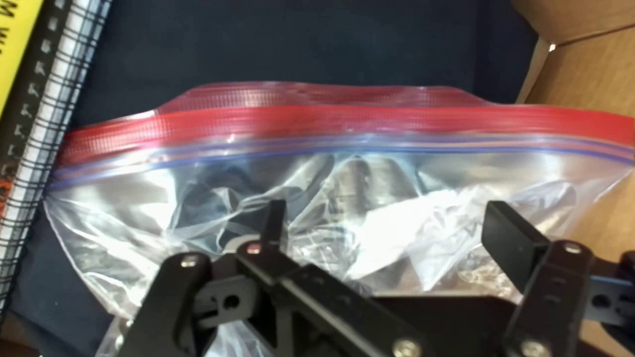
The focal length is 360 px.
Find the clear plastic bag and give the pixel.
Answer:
(198, 205)

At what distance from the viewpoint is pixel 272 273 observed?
101 mm

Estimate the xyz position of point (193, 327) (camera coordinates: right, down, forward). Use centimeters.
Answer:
(-3.2, 3.7, 9.2)

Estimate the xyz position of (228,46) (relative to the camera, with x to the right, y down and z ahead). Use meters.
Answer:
(-0.040, -0.058, 0.158)

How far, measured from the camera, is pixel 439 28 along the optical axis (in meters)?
0.188

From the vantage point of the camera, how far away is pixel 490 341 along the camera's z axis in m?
0.081

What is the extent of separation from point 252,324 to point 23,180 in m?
0.109

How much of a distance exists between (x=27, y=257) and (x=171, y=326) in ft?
0.406

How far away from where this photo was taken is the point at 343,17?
0.560 ft

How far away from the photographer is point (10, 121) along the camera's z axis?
13.2 centimetres

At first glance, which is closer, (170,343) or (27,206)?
(170,343)

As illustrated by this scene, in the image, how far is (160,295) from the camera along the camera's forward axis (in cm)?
9.3

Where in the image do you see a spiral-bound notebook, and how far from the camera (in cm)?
(62, 99), 13.7 cm

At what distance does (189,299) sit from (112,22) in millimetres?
111

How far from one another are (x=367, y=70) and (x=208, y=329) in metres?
0.135

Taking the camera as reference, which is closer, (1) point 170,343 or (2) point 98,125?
(1) point 170,343

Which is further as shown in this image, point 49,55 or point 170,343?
point 49,55

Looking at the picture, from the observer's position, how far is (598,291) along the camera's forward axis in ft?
0.369

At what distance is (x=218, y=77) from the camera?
6.31 inches
